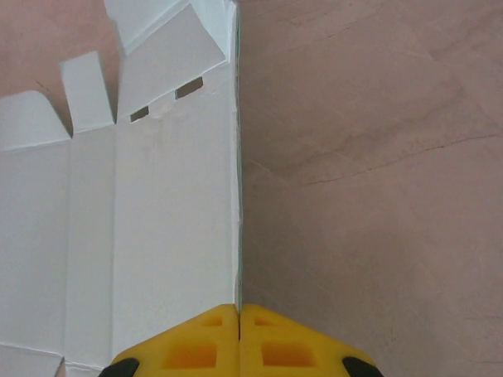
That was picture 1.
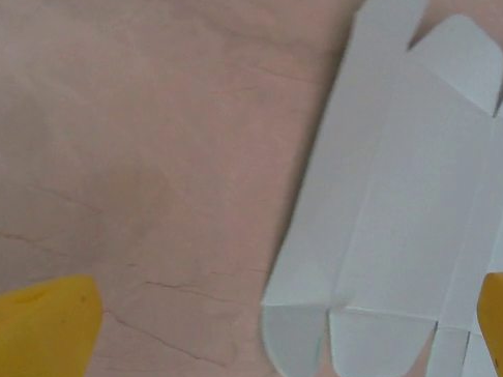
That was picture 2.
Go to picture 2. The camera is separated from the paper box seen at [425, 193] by 250 mm.
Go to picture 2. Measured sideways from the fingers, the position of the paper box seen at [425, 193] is 86 mm to the right.
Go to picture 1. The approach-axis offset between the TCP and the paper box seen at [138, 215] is 88 mm.
